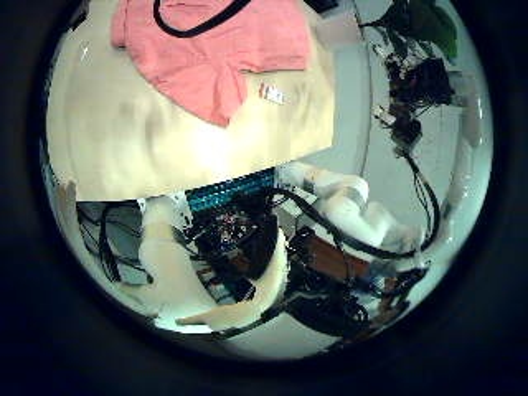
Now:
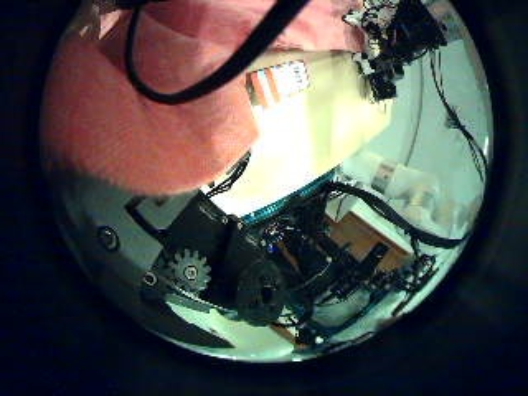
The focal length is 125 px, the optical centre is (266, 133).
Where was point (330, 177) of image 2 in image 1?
[270, 182]
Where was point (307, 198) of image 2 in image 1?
[251, 197]
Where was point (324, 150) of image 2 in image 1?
[255, 152]
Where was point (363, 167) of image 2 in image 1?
[294, 173]
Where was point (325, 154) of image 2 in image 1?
[257, 155]
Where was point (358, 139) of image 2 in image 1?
[290, 151]
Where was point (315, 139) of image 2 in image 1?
[247, 142]
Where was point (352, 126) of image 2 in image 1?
[281, 140]
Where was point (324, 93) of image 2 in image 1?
[254, 114]
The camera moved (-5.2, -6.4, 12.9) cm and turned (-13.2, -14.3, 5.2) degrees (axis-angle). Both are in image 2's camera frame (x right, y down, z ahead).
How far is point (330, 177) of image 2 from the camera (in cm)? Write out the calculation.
In image 1: (270, 182)
Lens distortion: too large to triangulate
Depth by eye ≈ 35.3 cm
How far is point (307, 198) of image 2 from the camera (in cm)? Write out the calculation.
In image 1: (251, 197)
Lens distortion: too large to triangulate
Depth by eye ≈ 33.5 cm
